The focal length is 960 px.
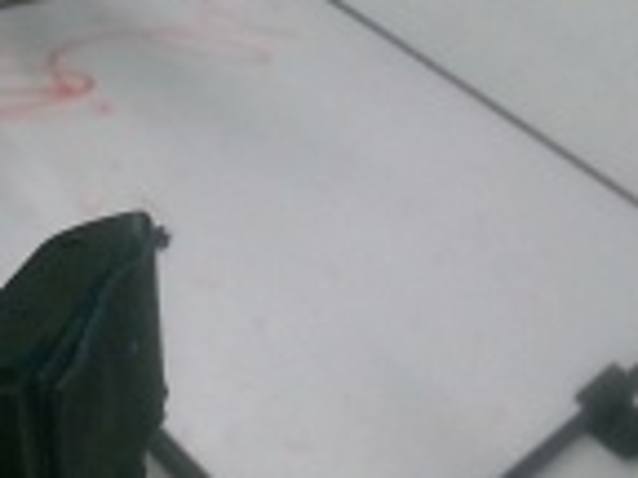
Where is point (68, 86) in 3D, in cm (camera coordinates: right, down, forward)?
(-6.7, -4.1, 26.3)

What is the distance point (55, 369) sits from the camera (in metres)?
0.074

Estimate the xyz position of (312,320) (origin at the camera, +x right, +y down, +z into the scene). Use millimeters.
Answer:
(-1, 18, 211)

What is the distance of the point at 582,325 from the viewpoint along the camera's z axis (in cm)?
22.6

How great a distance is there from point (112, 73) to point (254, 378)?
11.5 cm

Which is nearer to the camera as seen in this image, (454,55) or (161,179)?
(161,179)

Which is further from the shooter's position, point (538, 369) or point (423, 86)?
point (423, 86)

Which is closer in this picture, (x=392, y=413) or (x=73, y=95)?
(x=392, y=413)

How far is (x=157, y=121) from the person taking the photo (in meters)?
0.257

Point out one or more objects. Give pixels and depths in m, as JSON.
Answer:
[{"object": "small black clip", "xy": [626, 413], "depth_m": 0.205}, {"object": "board", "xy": [383, 303], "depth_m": 0.219}]

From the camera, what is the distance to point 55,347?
7.6 centimetres

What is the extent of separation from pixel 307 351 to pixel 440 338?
31 mm

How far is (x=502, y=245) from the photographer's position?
243 millimetres

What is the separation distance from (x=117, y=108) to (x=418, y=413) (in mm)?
120

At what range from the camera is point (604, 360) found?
0.715ft

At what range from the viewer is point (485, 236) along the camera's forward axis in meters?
0.245

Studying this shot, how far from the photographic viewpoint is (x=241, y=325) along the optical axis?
206 mm

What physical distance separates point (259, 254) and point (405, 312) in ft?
0.119
